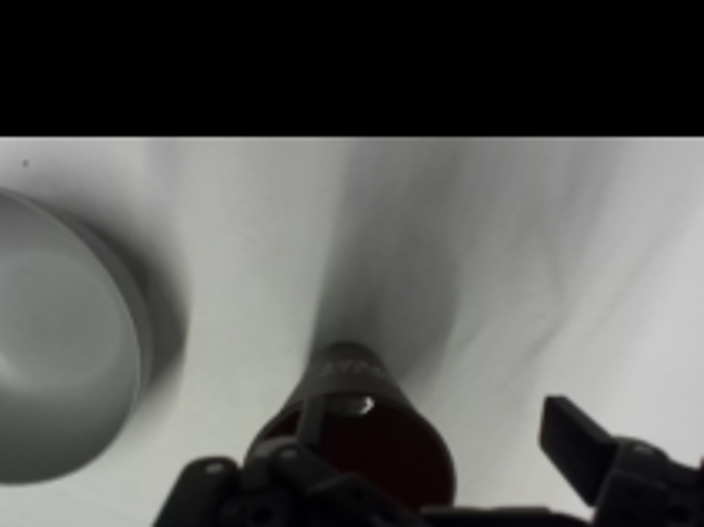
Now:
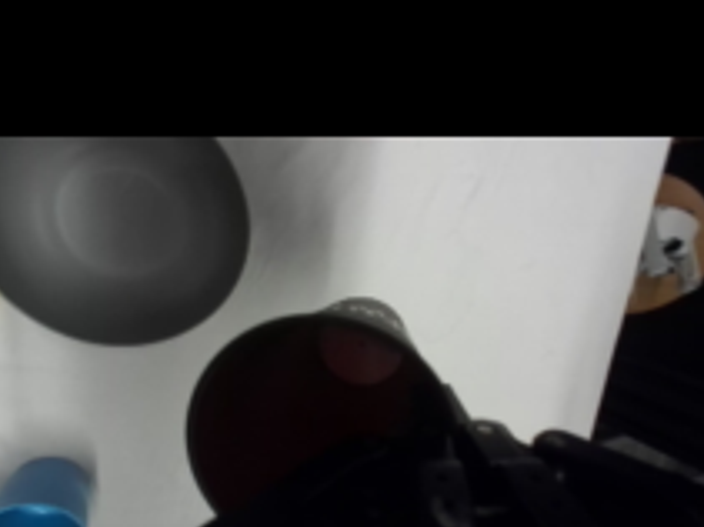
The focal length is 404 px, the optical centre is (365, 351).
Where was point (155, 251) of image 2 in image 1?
[80, 360]
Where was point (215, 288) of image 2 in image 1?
[111, 427]
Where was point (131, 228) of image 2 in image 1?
[57, 331]
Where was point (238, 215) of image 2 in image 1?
[144, 346]
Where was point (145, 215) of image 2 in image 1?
[73, 318]
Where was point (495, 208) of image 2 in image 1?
[585, 361]
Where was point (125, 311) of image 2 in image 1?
[21, 428]
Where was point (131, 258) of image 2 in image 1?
[54, 363]
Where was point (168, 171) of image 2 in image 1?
[102, 273]
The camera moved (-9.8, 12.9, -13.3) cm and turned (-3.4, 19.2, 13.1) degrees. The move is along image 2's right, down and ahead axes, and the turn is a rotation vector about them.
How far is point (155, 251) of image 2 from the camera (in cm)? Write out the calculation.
Match in image 1: (80, 360)
Lens distortion: small
Corrected for the turn = (80, 360) rotated by (3.4, -19.2, -13.1) degrees = (-183, 444)
Parallax in x = -183 − 155 = -338 px
Pixels from centre = -183 − 365 = -548 px
Depth = (focal length × move right − pixels from centre × move ahead) ÷ parallax = (404 × (-9.8) − (-548) × (-13.3)) ÷ (-338) = (-3959.2 − 7288.4) ÷ (-338) = -11247.6 ÷ (-338) = 33.3 cm
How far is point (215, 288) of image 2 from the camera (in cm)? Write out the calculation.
Match in image 1: (111, 427)
Lens distortion: small
Corrected for the turn = (111, 427) rotated by (3.4, -19.2, -13.1) degrees = (-97, 515)
Parallax in x = -97 − 215 = -312 px
Pixels from centre = -97 − 365 = -462 px
Depth = (focal length × move right − pixels from centre × move ahead) ÷ parallax = (404 × (-9.8) − (-462) × (-13.3)) ÷ (-312) = (-3959.2 − 6144.6) ÷ (-312) = -10103.8 ÷ (-312) = 32.4 cm
